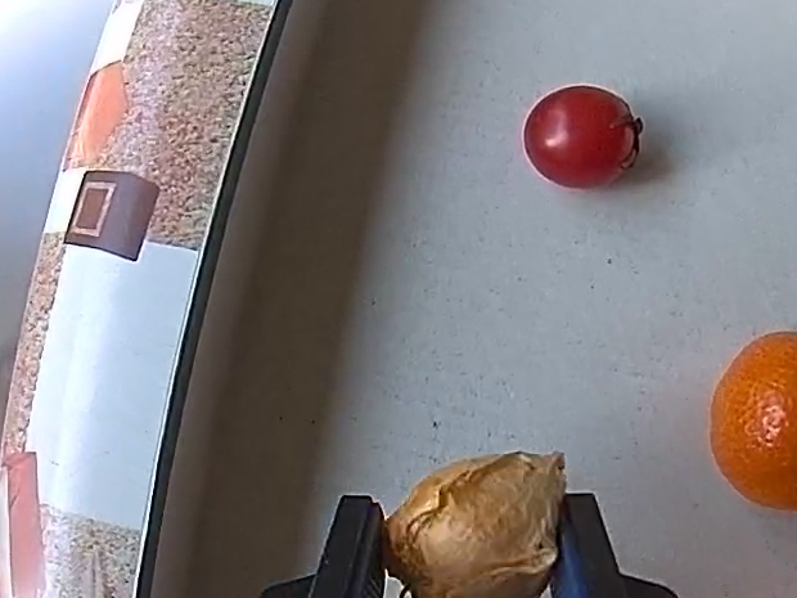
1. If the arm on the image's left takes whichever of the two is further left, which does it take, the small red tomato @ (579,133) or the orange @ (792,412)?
the small red tomato
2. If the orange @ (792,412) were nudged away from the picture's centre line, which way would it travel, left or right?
right
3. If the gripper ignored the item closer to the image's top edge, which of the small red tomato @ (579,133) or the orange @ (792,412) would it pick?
the orange
